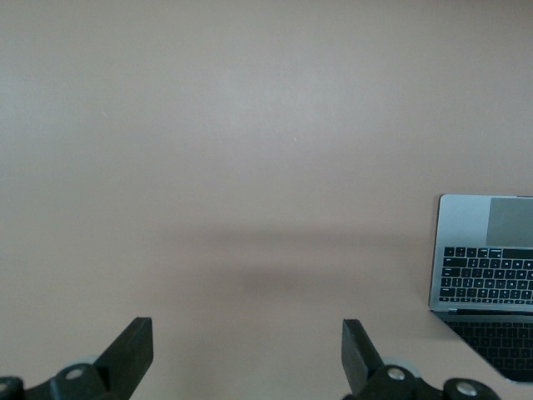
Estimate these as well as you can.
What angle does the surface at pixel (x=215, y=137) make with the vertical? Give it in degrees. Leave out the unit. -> 90
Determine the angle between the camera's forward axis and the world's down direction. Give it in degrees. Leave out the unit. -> 8
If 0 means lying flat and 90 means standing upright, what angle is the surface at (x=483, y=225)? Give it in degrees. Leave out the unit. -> 1
